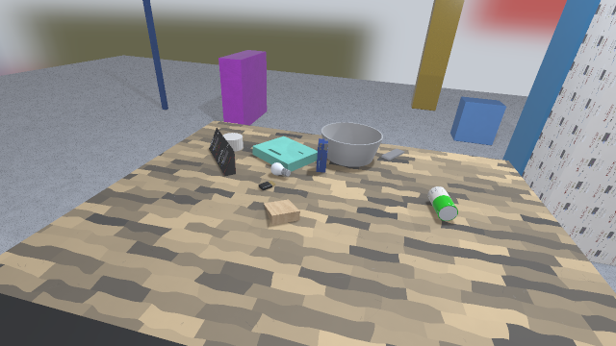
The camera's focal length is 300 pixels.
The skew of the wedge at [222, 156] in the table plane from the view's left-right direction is 62 deg.
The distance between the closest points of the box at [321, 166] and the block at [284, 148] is 2 cm.
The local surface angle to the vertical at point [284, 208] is 74 deg.
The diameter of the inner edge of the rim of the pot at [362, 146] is 14 cm.
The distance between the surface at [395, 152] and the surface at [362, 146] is 15 cm.
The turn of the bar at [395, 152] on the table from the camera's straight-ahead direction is 45 deg.
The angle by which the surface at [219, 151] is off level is 66 deg.
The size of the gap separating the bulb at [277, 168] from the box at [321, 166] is 6 cm.
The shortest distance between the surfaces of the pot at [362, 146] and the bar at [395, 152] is 2 cm.
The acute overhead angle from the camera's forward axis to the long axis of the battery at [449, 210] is 2 deg.
